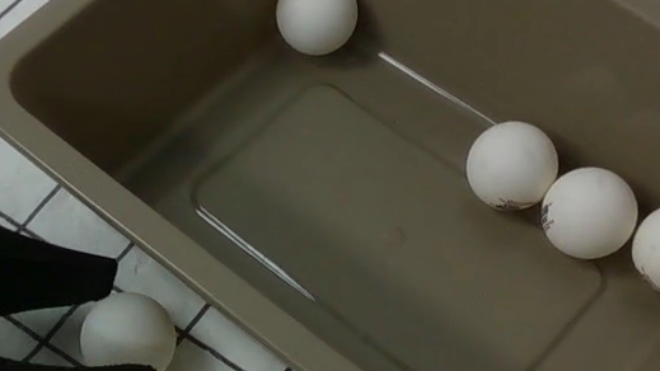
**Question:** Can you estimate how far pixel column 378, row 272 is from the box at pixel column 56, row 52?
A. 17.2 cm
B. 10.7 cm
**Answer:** A

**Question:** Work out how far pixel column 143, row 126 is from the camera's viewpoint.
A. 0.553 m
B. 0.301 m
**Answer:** A

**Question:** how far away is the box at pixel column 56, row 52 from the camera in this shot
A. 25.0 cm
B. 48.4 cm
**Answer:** B

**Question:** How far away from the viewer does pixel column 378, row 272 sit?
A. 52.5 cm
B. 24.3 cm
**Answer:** A

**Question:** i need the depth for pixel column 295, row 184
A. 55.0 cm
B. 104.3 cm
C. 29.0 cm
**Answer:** A

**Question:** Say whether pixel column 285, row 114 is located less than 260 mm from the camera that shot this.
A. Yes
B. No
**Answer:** B

